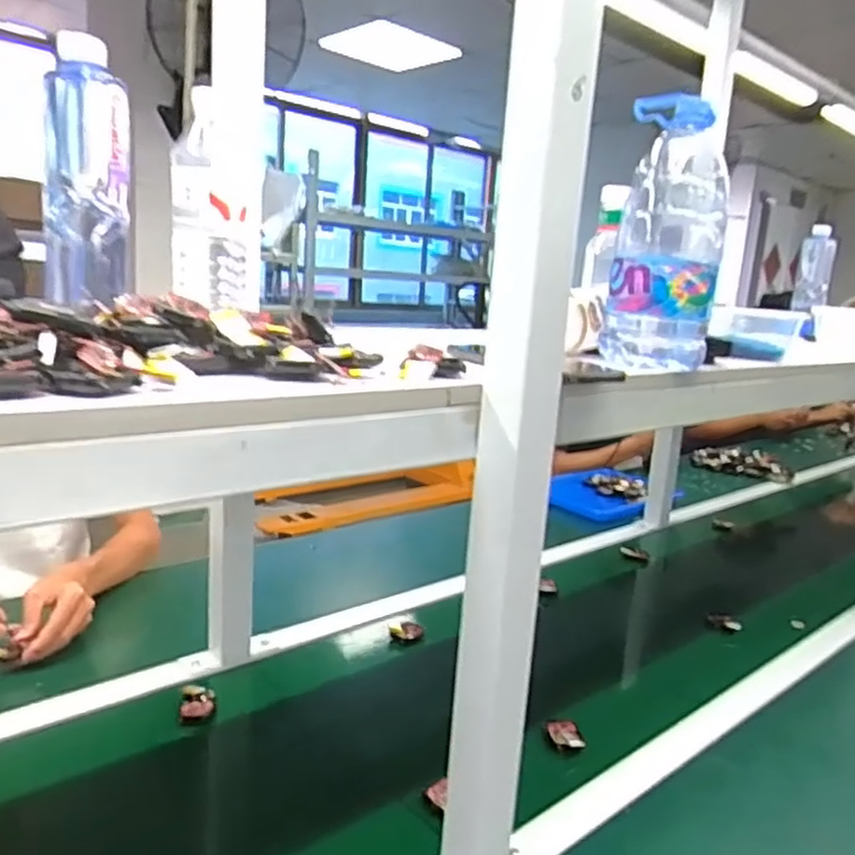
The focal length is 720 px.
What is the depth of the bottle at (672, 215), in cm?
67.6
